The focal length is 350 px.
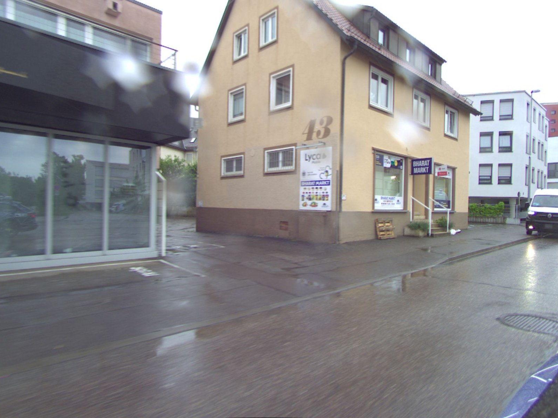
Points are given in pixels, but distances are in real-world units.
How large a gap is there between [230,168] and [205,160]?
2.16 metres

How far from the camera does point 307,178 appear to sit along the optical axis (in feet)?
43.0

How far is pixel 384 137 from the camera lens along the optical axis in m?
14.2

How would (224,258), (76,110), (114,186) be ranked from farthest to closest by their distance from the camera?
(224,258) > (114,186) > (76,110)

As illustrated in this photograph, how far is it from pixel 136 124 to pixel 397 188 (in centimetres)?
1222

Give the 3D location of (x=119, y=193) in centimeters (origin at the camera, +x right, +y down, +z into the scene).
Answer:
(-393, -36, 837)

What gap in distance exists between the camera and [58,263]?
7.38 m

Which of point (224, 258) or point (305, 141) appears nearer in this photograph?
point (224, 258)

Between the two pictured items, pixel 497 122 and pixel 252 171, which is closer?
pixel 252 171

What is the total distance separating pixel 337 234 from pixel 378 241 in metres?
1.79

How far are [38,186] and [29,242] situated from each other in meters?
1.16

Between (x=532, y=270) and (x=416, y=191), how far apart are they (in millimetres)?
9288

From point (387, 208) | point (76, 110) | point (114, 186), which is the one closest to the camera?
point (76, 110)

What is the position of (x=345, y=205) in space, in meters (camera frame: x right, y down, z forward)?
(2.36, -0.12, 12.49)

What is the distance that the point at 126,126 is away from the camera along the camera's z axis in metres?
7.16

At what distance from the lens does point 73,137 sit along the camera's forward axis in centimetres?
756

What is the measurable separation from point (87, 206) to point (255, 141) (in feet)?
28.6

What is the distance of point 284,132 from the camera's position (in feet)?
46.2

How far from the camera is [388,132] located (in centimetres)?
1446

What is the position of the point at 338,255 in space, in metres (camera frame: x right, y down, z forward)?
(1.68, 1.29, 10.01)

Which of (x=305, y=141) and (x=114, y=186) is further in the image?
(x=305, y=141)

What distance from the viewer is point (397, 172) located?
16.6m

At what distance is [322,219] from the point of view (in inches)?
492
